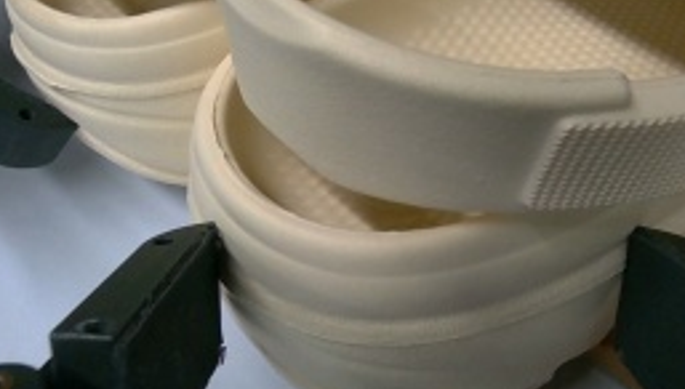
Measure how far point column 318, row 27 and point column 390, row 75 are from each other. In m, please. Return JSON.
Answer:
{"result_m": 0.010}
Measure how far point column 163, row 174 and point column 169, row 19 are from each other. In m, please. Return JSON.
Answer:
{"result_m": 0.044}
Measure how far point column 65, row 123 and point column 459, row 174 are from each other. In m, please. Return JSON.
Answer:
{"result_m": 0.114}
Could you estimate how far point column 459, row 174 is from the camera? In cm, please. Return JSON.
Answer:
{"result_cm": 7.1}
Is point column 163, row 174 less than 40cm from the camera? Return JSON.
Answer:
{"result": true}
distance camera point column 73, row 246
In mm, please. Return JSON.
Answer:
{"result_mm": 171}
